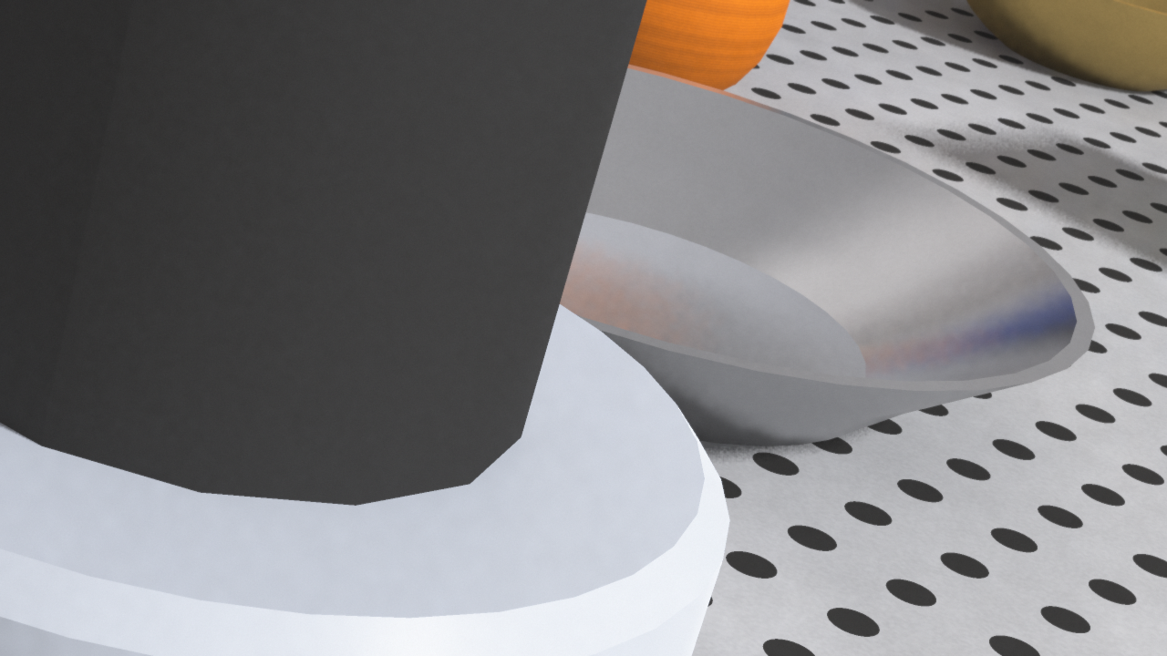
Please tell me the depth of pixel (426, 486) as seen from the camera. Tell me briefly.
=> It's about 24.3 cm away.
Pixel (499, 68) or pixel (975, 384), which one's closer? Tell me briefly.
=> Pixel (499, 68), by the look of it.
What's the depth of pixel (345, 609) in this frame? Tell me briefly.
=> Maybe 21.7 cm.
Report the depth value at pixel (11, 356). Tell me briefly.
=> Approximately 23.0 cm.
